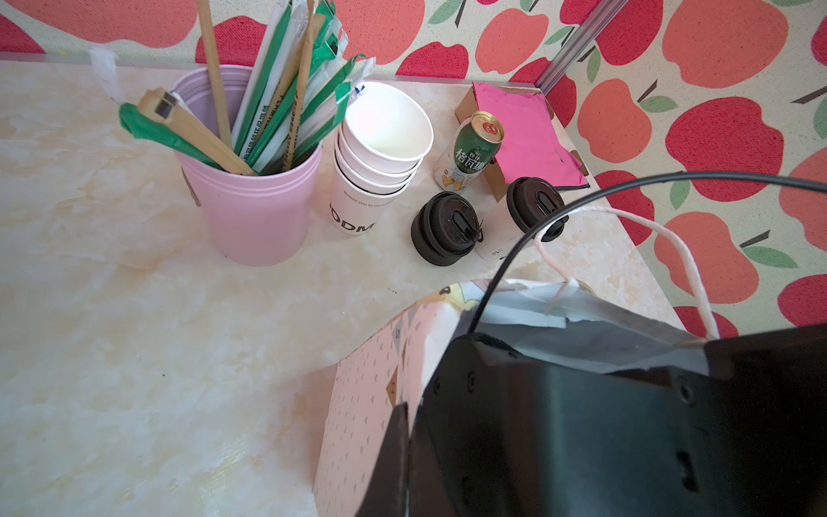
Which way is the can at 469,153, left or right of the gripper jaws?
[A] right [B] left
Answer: A
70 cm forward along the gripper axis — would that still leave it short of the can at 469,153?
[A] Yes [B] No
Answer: B
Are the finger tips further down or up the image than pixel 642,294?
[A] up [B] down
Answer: B
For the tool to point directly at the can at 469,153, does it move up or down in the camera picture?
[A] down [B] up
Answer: B
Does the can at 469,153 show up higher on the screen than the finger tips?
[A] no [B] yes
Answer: B
